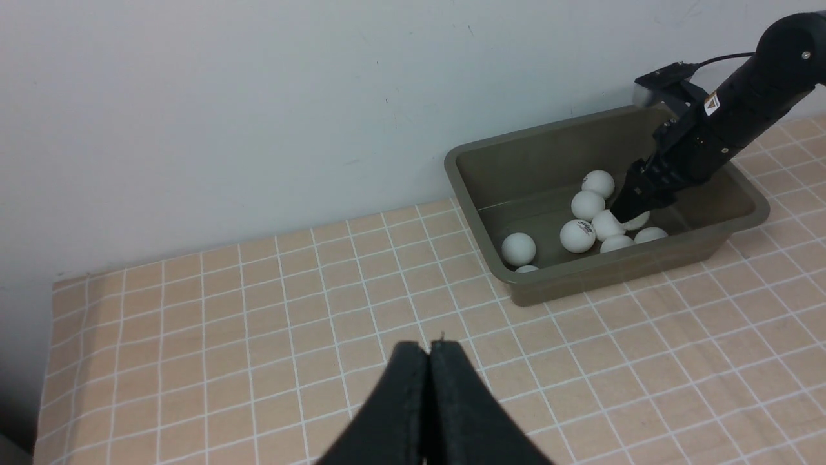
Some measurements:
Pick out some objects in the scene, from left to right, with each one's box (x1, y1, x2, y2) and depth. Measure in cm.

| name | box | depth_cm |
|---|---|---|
| white ball | [501, 232, 536, 267] | 68.3 |
| white ball | [560, 220, 596, 253] | 68.9 |
| white ball | [571, 191, 605, 222] | 72.4 |
| white ball | [581, 170, 615, 199] | 74.7 |

